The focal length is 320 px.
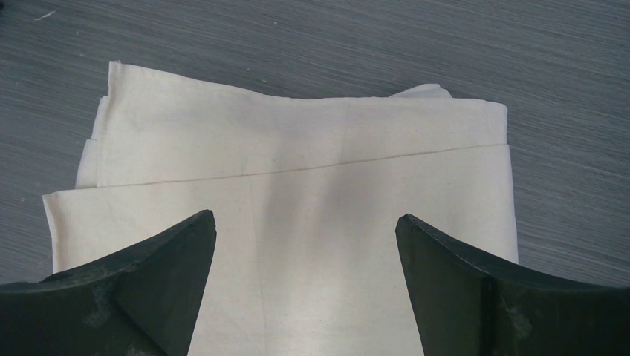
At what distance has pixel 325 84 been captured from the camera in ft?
1.089

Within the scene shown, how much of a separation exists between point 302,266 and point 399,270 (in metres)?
0.075

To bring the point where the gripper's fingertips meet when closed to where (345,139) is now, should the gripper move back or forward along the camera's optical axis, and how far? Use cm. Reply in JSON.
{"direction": "forward", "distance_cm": 8.8}

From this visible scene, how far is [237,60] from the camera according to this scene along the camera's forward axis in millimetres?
337

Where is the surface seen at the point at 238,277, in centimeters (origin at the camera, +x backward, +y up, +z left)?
(-25.4, -7.6, 5.7)

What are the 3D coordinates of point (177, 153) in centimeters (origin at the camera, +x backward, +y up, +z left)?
(-24.1, 2.1, 10.1)

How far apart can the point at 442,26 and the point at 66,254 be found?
1.323 feet

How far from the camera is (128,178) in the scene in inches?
9.75

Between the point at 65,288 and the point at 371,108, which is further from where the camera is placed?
the point at 371,108

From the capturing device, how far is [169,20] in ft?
1.122

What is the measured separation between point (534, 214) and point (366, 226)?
195mm

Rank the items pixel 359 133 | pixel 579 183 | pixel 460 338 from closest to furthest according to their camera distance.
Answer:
pixel 460 338, pixel 359 133, pixel 579 183

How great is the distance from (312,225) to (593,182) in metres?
0.292

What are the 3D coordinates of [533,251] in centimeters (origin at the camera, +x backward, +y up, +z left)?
(-31.6, -6.9, -22.1)

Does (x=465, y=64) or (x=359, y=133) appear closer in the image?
(x=359, y=133)

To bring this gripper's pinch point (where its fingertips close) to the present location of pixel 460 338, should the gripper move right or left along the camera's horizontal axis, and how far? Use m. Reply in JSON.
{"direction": "right", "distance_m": 0.044}

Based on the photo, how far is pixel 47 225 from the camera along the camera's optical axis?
13.29 inches

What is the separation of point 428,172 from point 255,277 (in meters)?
0.156

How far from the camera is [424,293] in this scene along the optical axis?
11.3 centimetres

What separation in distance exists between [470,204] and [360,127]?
102 mm

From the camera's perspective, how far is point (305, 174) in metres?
0.236

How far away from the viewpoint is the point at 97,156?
24.8 cm

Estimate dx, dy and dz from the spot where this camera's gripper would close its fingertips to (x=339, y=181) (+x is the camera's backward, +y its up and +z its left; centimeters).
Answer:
(-8.8, 1.9, -2.4)

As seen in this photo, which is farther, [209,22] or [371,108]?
[209,22]

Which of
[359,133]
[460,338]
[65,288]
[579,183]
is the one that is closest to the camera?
[65,288]

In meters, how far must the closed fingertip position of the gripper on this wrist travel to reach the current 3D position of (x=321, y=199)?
0.090

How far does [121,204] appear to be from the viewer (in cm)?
25.1
